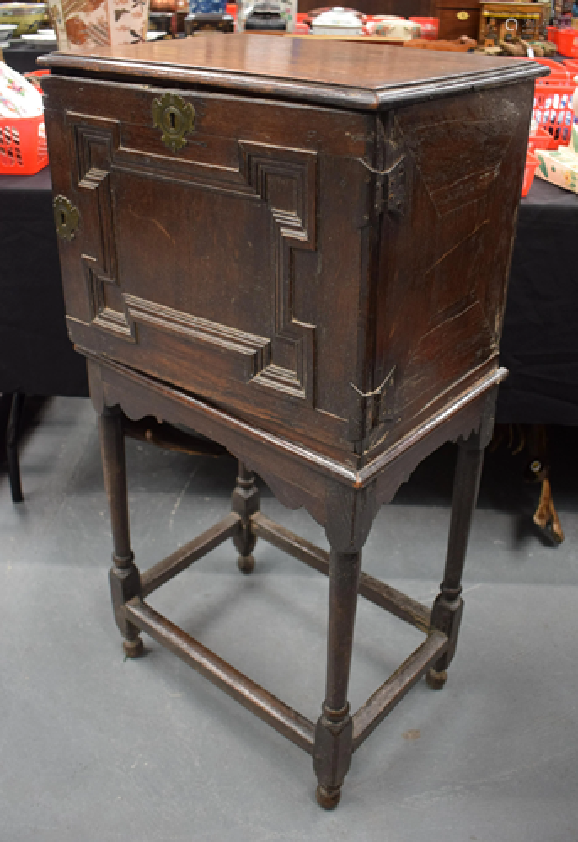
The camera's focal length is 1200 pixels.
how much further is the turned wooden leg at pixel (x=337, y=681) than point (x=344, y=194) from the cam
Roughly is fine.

0.4m

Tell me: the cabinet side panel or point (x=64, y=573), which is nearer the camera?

the cabinet side panel

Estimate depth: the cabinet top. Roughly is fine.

1.5m

